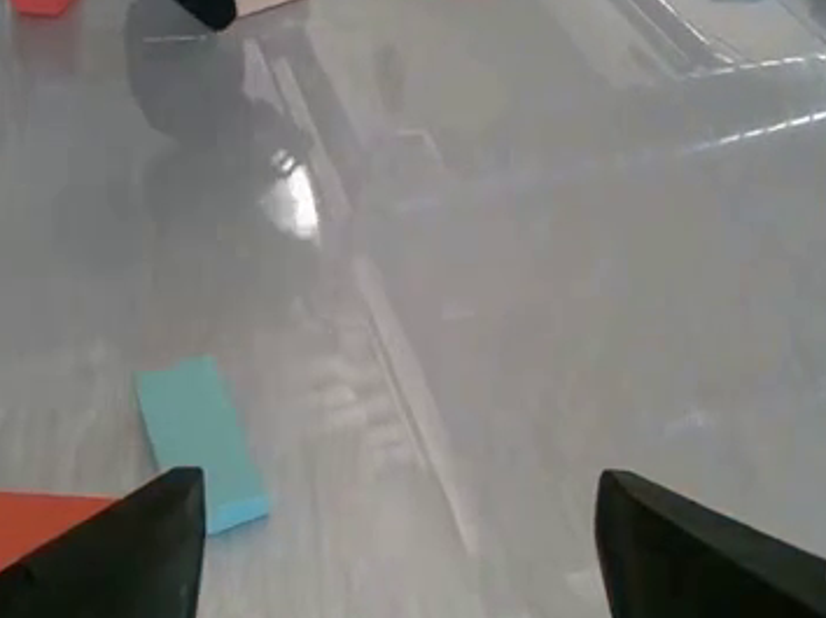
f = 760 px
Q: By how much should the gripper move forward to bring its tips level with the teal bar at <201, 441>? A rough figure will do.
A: 13 cm
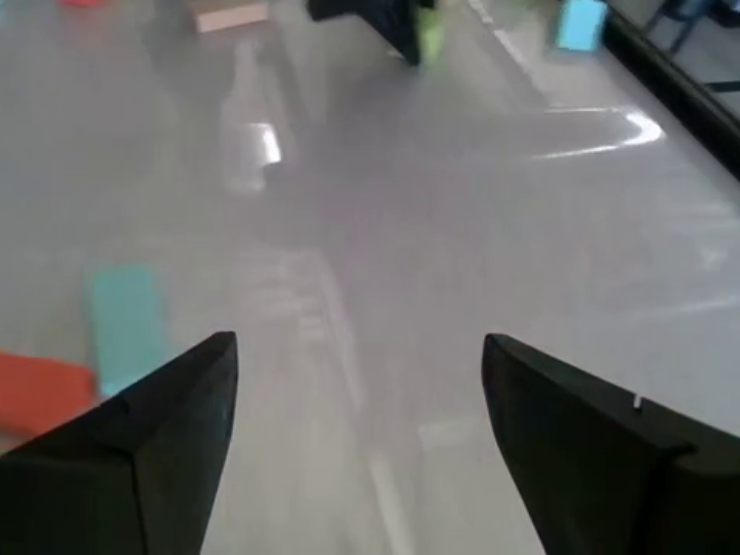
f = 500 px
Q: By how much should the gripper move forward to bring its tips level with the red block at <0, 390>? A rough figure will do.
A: 8 cm
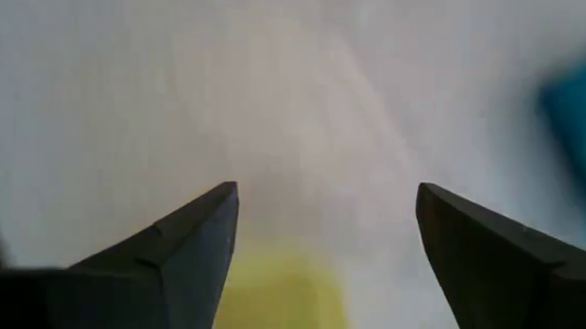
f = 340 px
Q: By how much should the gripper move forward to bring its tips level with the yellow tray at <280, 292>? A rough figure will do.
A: 7 cm
